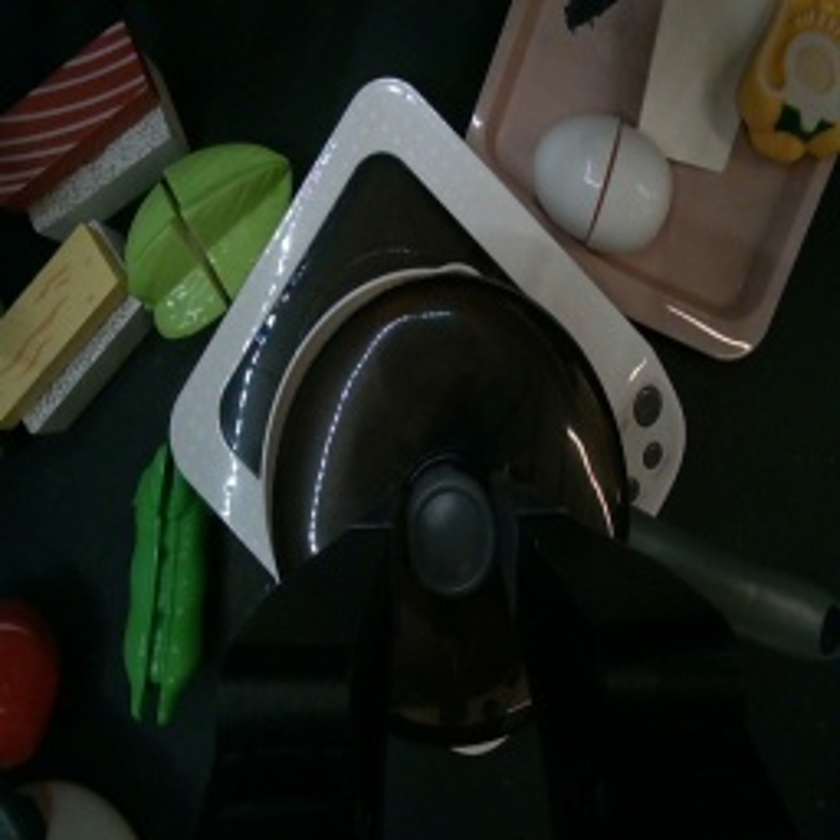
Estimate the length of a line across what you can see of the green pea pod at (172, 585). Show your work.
Physical span: about 3.1 cm
Opposite edges: (132, 583), (204, 588)
Span in pixels = sqrt((204 - 132)^2 + (588 - 583)^2) = 72 px
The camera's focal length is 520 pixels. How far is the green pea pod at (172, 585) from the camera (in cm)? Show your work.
Depth = focal length * physical span / span in pixels = 520 * 3.1 / 72 = 22.4 cm
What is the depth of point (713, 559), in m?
0.194
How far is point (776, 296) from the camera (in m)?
0.264
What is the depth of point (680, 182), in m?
0.276
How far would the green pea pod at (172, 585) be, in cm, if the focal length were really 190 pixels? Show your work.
Depth = focal length * physical span / span in pixels = 190 * 3.1 / 72 = 8.2 cm
